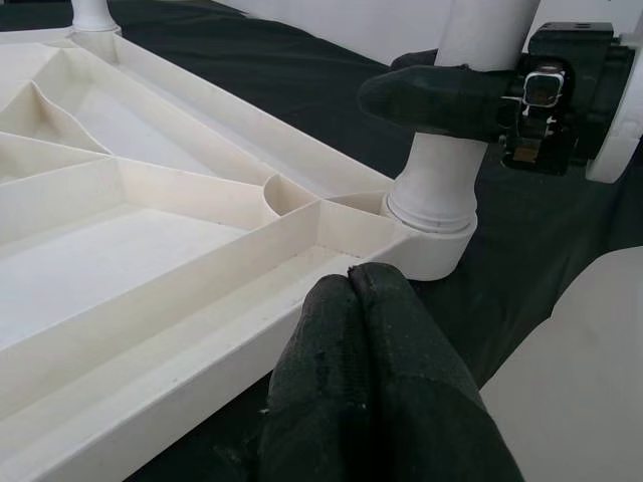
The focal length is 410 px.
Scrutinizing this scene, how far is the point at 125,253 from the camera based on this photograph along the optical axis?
22.8 centimetres

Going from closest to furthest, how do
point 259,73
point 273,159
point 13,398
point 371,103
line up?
point 13,398 < point 371,103 < point 273,159 < point 259,73

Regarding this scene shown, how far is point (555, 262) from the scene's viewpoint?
0.880ft

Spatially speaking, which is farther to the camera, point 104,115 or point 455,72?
point 104,115

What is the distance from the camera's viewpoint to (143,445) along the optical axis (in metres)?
0.136

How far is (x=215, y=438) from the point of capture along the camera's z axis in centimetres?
15.6

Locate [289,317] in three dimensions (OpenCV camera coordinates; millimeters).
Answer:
(-14, 32, 166)

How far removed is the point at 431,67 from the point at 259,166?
13.0 centimetres

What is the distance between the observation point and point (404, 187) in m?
0.220

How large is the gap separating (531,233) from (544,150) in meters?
0.131

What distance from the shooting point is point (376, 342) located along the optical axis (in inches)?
2.70

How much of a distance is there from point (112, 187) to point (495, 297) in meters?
0.241

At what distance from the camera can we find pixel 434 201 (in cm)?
21.0

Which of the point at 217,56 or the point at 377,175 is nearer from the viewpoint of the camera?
the point at 377,175

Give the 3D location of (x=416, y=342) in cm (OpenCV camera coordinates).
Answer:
(1.5, 1.7, 6.7)

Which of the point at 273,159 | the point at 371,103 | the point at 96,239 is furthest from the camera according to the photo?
the point at 273,159

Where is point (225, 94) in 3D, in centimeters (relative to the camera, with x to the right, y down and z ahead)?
(-8.4, -12.2, 34.5)

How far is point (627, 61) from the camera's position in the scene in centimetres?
14.9

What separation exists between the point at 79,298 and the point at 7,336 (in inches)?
1.25

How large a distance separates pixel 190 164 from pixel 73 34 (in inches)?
11.36

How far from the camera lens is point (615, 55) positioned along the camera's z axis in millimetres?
151

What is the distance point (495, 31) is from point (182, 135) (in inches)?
9.62
